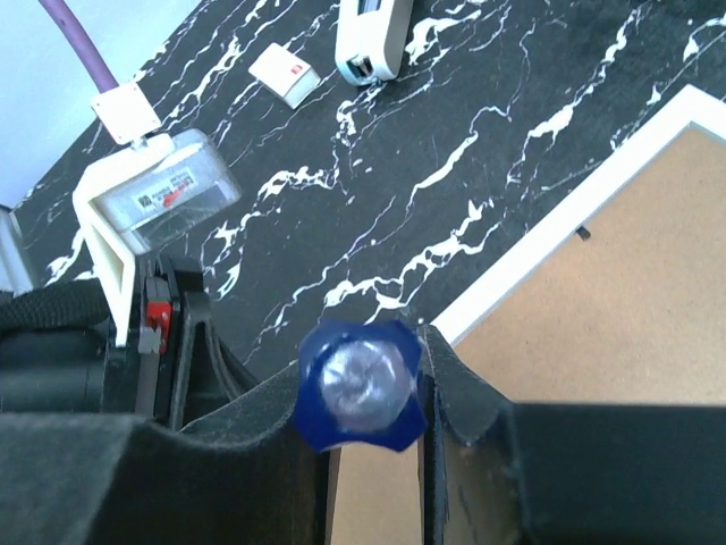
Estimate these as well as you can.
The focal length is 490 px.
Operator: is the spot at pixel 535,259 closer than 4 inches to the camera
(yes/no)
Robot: no
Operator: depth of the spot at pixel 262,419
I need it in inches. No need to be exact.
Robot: 3 inches
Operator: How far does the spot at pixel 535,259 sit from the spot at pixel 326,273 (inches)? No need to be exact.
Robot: 5 inches
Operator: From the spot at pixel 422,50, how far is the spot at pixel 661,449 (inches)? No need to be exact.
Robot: 14 inches
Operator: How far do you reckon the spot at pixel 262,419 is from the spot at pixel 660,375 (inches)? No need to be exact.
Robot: 7 inches
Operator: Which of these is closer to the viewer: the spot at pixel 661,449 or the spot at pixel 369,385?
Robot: the spot at pixel 661,449
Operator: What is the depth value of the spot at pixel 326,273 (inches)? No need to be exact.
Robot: 12 inches
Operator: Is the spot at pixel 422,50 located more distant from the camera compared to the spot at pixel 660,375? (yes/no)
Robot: yes
